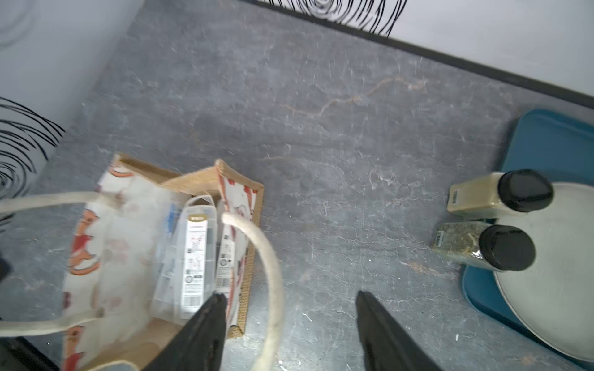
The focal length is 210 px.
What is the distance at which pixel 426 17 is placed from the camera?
1.163 ft

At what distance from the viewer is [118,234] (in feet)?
0.79

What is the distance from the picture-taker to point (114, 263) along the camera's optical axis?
238 mm

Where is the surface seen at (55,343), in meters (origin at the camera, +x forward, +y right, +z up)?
(0.347, -0.395, -0.248)

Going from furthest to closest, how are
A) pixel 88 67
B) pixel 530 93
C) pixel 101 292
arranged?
pixel 88 67 → pixel 530 93 → pixel 101 292

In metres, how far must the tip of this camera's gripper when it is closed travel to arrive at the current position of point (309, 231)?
0.24

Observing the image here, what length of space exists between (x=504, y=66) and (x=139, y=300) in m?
0.65

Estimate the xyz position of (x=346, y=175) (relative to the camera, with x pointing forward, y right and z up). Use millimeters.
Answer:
(345, 90, 15)

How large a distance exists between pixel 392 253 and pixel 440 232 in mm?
69

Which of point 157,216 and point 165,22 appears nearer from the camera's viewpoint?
point 157,216

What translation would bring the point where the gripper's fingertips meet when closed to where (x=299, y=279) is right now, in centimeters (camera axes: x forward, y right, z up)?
(22.7, 1.2, -8.5)

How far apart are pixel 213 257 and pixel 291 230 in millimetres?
126

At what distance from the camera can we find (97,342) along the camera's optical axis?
21.1cm

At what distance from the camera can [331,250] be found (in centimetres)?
32.5

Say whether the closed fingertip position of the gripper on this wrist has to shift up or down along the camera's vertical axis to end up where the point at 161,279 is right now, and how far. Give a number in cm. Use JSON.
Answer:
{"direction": "down", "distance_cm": 6.2}

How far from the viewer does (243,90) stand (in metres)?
0.40

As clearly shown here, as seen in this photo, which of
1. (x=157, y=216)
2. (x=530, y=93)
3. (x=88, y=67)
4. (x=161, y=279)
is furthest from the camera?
(x=88, y=67)

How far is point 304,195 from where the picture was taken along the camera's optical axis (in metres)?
0.35

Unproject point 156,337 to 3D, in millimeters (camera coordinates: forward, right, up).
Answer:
(222, -144, -152)

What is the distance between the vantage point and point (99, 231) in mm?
230

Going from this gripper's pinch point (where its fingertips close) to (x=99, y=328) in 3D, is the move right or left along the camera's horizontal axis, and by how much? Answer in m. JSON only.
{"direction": "left", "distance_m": 0.199}

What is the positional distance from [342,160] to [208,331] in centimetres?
31.1

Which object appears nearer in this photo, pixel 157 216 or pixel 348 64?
pixel 157 216

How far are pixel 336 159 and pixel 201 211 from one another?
8.72 inches

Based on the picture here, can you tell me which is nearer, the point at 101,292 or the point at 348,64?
the point at 101,292

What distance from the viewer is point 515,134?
313 mm

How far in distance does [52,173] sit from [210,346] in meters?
0.56
